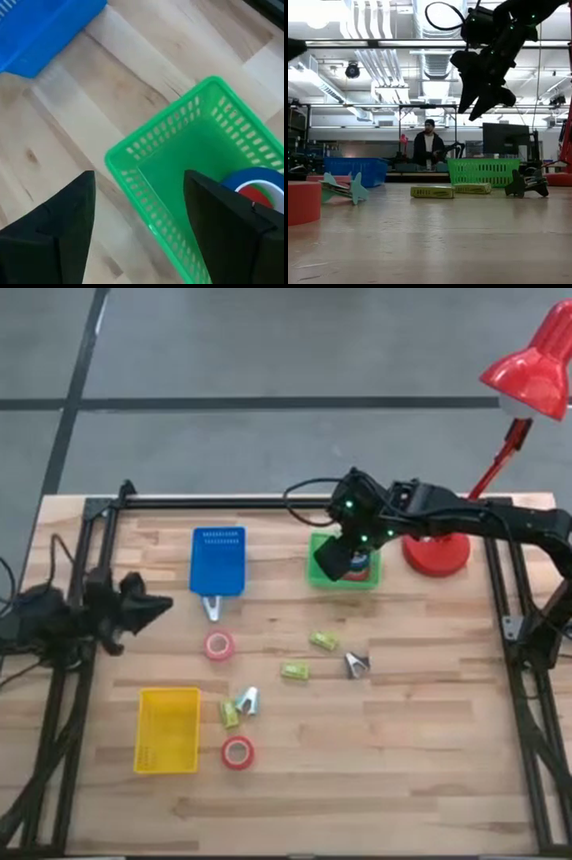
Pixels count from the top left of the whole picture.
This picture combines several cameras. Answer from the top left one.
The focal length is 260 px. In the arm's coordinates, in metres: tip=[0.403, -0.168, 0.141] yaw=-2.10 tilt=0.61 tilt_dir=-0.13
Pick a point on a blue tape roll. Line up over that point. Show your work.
Blue tape roll: pixel (262, 189)
Going straight down, the gripper lands at: (171, 189)
Gap right in the image ≈ 0.070 m
Gap up in the image ≈ -0.002 m
Image right, in the arm's axes = (cos(yaw), sin(yaw)) = (cos(-2.10), sin(-2.10)) = (-0.505, -0.863)
Image up, in the arm's axes = (-sin(yaw), cos(yaw)) = (0.863, -0.505)
Move = gap right · image right + gap up · image up = 0.070 · (-0.505, -0.863) + (-0.002) · (0.863, -0.505) = (-0.037, -0.059) m
Goal = tip + move = (0.403, -0.168) + (-0.037, -0.059) = (0.366, -0.227) m
Distance to move = √((-0.037)² + (-0.059)²) = 0.070 m
Lined up to begin with (within 0.02 m)? 0.070 ≥ 0.02, so no
